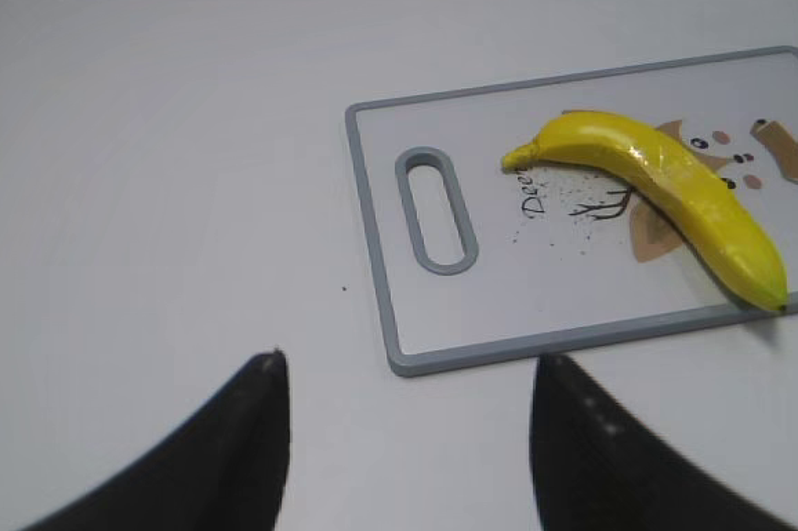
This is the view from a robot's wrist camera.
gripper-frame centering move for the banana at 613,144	right by 13.4 cm; down by 3.2 cm
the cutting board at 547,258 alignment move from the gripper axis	right by 8.7 cm; down by 9.3 cm
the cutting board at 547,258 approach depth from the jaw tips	28.2 cm
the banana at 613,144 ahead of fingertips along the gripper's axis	32.8 cm
